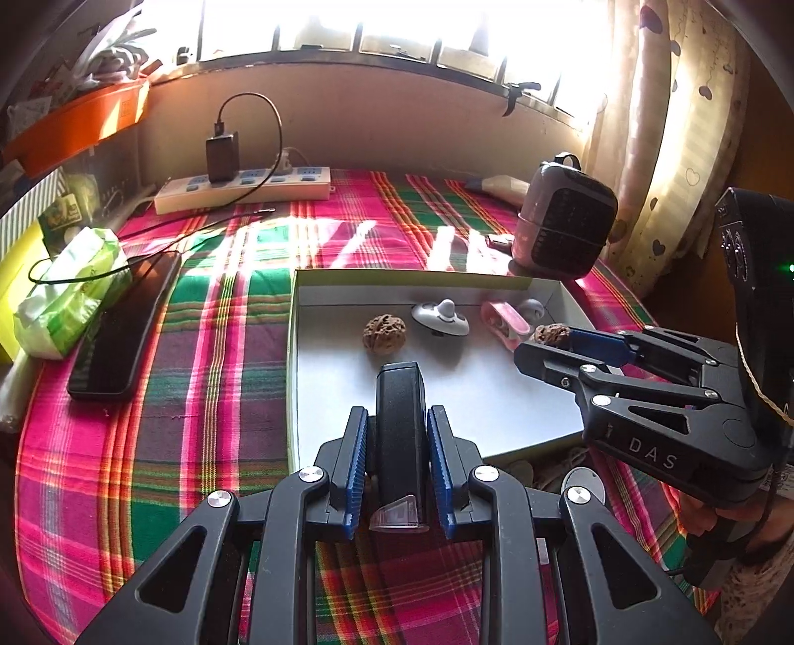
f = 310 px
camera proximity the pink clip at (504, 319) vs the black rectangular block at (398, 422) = The black rectangular block.
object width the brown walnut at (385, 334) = 2.8 centimetres.
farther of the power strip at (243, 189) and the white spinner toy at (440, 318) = The power strip.
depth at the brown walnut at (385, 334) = 19.5 centimetres.
